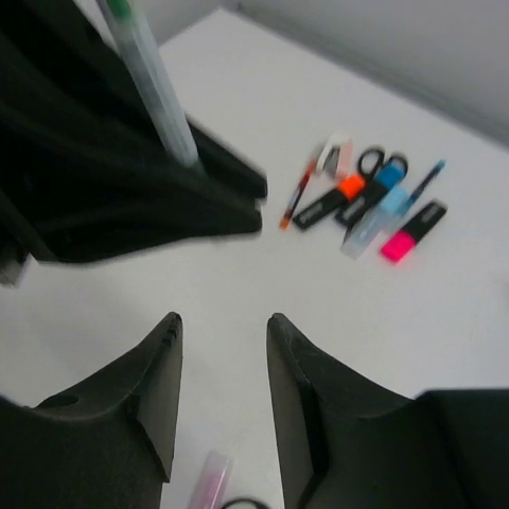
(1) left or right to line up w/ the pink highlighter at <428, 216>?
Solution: Right
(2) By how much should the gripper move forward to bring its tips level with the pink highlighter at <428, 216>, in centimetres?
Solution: Approx. 28.6 centimetres
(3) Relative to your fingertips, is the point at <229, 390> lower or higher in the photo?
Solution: Lower
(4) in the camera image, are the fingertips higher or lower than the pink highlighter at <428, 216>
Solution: Lower
